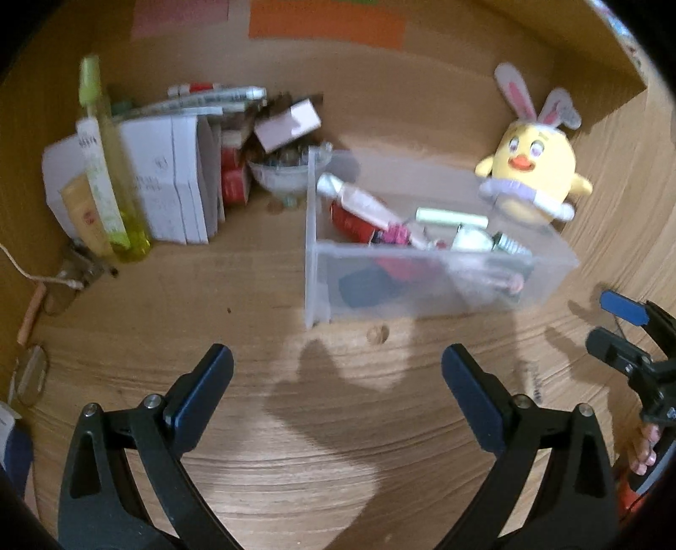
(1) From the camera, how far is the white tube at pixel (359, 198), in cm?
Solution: Depth: 24.5 cm.
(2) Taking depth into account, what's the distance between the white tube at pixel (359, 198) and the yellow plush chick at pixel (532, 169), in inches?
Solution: Straight line: 11.0 in.
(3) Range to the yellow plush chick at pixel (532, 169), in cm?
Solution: 28.0 cm, roughly.
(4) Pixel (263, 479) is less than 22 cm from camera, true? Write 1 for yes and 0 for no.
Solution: 1
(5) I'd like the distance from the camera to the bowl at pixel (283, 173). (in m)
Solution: It's 0.267 m away.
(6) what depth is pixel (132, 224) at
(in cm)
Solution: Pixel (132, 224) sits about 20.2 cm away.
